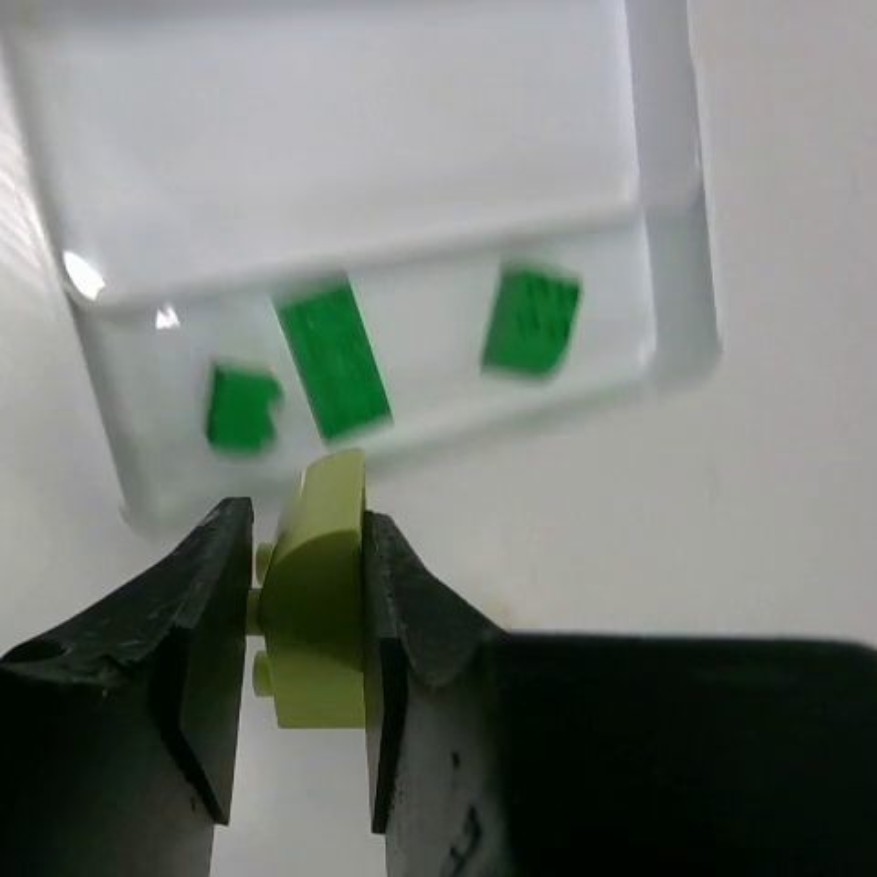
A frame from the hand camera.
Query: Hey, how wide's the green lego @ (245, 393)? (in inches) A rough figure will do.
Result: 1
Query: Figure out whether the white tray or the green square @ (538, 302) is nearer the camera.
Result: white tray
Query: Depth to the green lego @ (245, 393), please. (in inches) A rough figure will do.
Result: 11
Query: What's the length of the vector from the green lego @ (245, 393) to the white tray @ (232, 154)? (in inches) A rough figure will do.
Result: 4
